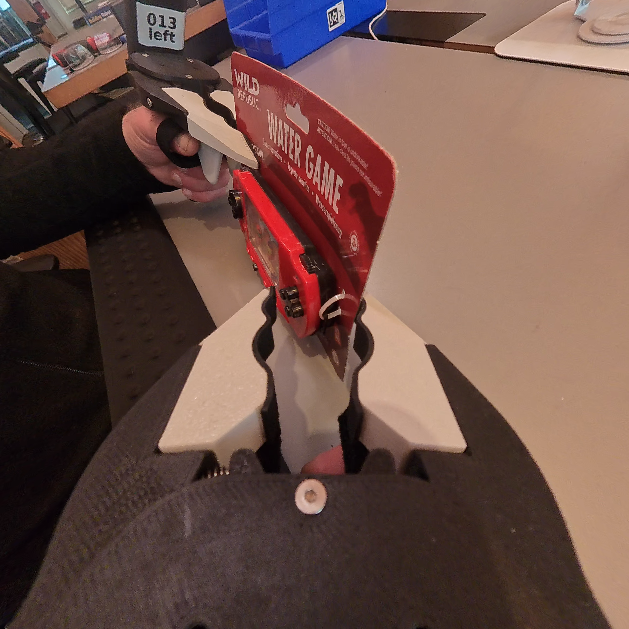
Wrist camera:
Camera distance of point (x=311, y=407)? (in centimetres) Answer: 18.8 centimetres.
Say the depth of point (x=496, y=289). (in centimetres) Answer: I'd estimate 19.6 centimetres.
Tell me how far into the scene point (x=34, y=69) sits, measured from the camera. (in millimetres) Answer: Looks like 1900 millimetres.
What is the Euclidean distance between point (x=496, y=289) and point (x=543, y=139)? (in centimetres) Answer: Looks like 18.9 centimetres.
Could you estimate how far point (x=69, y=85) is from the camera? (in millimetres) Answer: 580 millimetres from the camera.
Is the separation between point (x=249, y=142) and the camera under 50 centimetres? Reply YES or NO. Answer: YES
